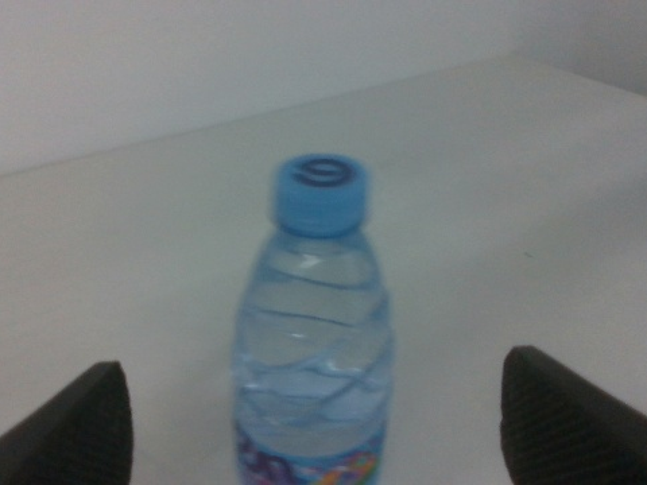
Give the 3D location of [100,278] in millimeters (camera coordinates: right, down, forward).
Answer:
(-154, 25, 418)

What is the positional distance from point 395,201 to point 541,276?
13.6cm

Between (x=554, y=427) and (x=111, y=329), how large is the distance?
1.061 feet

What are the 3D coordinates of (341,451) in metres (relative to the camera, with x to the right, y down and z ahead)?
(0.008, 0.090, 0.264)

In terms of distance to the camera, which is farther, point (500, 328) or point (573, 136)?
point (573, 136)

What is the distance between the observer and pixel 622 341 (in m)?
0.368

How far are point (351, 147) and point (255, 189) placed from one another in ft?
0.396

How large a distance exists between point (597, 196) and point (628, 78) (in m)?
0.475

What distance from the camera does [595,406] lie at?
3.68 inches

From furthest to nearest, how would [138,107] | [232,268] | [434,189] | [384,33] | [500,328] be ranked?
[384,33]
[138,107]
[434,189]
[232,268]
[500,328]

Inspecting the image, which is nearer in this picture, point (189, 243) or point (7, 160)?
point (189, 243)

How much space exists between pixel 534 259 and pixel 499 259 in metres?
0.024

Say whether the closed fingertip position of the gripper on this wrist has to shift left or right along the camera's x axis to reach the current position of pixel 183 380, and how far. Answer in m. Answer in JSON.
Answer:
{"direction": "left", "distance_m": 0.077}

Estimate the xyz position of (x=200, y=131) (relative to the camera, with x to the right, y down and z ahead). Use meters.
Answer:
(-0.129, -0.117, 0.635)

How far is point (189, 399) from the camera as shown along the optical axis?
0.328 m

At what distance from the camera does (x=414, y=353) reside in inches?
14.12

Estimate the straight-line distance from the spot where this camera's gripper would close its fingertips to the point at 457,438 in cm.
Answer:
21.2

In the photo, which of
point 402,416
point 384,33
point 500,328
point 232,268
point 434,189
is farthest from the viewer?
point 384,33

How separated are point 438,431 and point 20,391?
0.738ft

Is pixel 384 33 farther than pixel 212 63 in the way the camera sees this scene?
Yes

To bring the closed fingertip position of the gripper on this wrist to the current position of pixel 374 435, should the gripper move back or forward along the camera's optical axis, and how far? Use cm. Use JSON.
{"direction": "forward", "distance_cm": 16.7}

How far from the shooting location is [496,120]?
0.650 meters

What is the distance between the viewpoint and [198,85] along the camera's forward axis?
0.632 m

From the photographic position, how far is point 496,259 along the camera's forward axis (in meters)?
0.438

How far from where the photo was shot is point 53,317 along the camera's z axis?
383 mm

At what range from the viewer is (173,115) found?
24.90 inches

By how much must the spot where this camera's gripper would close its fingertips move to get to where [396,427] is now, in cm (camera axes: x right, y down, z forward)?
(3.8, 6.4, 19.4)
